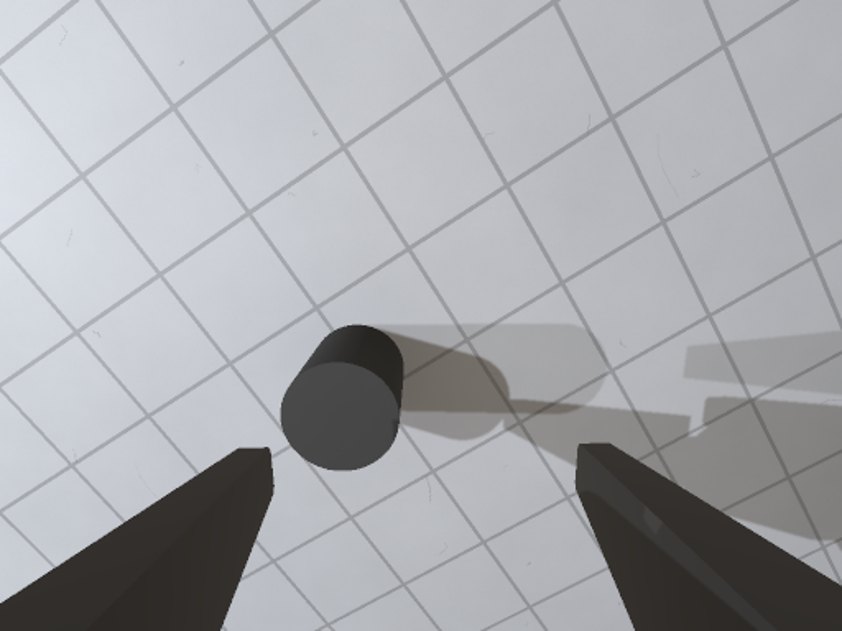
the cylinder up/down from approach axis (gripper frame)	Up: 0.2 centimetres
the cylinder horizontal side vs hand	Left
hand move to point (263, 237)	Left: 6.4 centimetres, then up: 5.2 centimetres, then forward: 8.0 centimetres
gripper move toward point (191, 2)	Left: 8.2 centimetres, then up: 13.4 centimetres, then forward: 7.9 centimetres
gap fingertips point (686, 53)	17.2 centimetres
